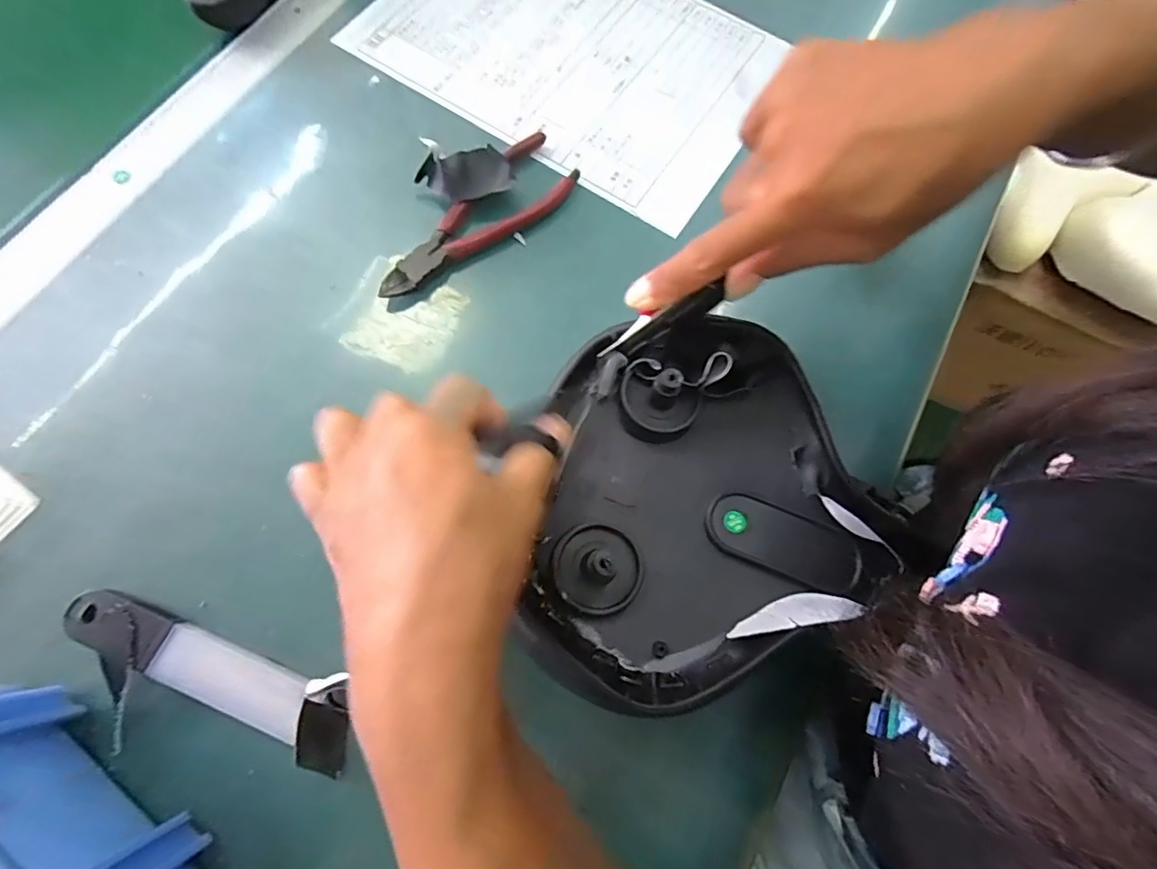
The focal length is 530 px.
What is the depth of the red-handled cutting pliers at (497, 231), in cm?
34.5
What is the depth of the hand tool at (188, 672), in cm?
25.8
